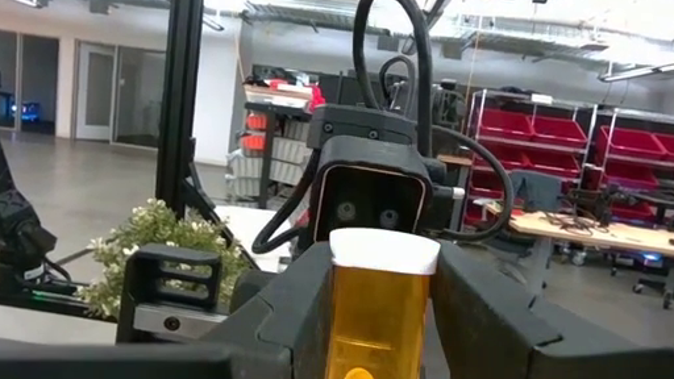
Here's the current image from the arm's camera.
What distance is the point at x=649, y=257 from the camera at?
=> The camera is 156.6 inches from the point at x=649, y=257.
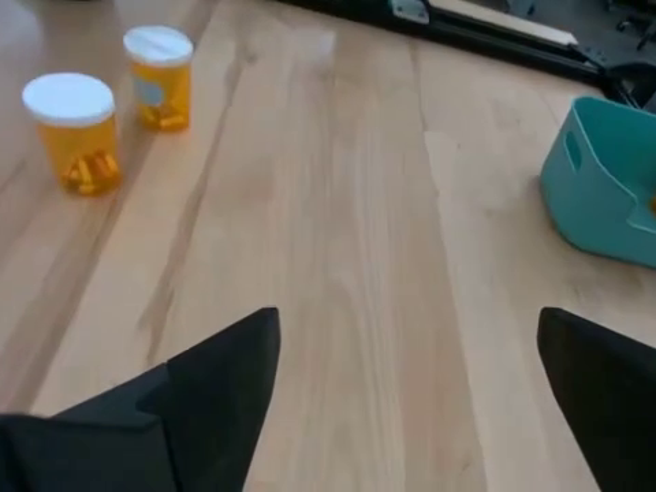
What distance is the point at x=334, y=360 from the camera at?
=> The camera is 10.5 inches from the point at x=334, y=360.
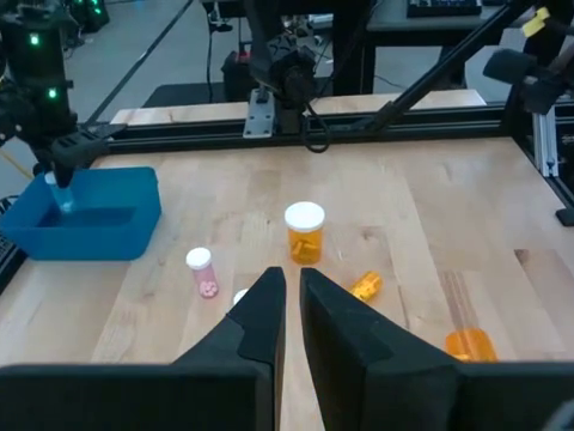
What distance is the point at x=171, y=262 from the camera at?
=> The camera is 19.1 inches from the point at x=171, y=262.
